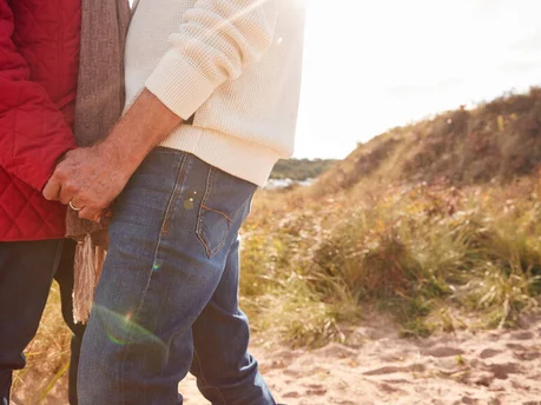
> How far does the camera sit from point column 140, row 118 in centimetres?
About 118 cm
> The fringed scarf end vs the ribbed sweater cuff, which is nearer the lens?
The ribbed sweater cuff
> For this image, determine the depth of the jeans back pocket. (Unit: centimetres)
About 122 cm
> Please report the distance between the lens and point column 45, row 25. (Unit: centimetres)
About 129 cm
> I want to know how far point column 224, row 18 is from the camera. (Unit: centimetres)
About 117 cm
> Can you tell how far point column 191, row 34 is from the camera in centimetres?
About 117 cm
